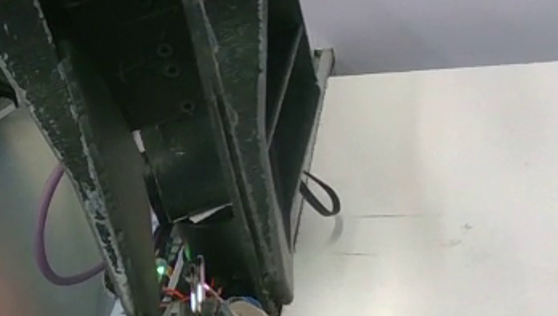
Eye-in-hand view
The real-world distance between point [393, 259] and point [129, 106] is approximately 34.8 cm.
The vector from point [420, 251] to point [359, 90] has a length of 22.3 cm.
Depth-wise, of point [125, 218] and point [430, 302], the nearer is point [125, 218].
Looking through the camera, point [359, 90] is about 67.9 cm away.
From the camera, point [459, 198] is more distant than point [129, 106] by 35.7 cm.
